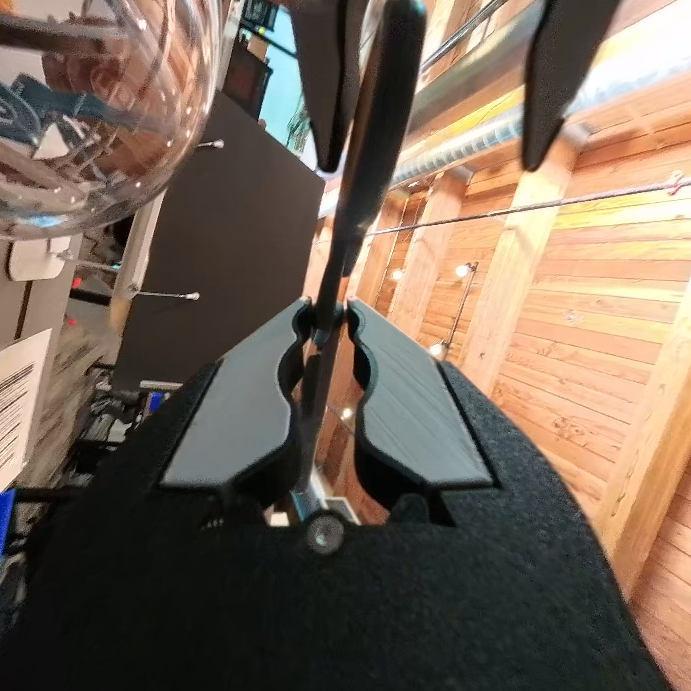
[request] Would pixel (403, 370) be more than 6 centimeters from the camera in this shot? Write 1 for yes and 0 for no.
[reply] 1
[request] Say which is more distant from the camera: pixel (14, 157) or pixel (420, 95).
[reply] pixel (420, 95)
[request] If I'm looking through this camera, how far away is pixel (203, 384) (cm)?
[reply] about 8.7 centimeters
